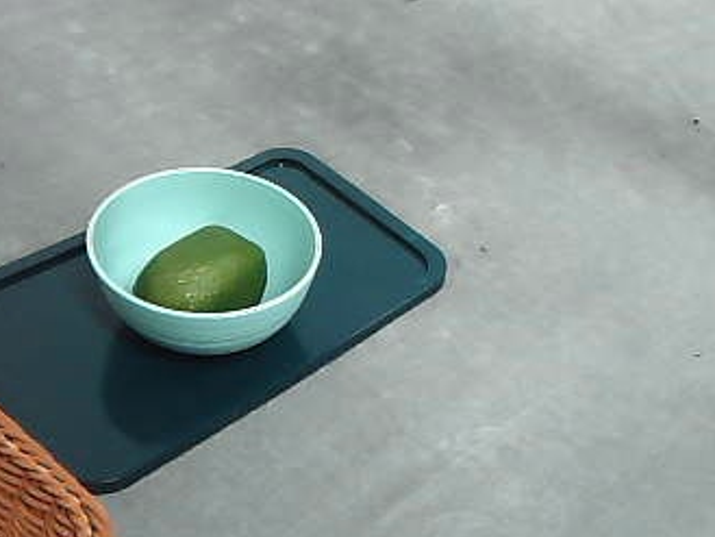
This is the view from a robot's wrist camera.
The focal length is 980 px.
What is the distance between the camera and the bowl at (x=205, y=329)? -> 49.9 cm
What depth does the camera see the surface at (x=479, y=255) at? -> 62.7 cm
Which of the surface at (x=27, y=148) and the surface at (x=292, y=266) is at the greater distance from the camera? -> The surface at (x=27, y=148)
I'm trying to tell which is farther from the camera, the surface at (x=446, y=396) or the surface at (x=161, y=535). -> The surface at (x=446, y=396)
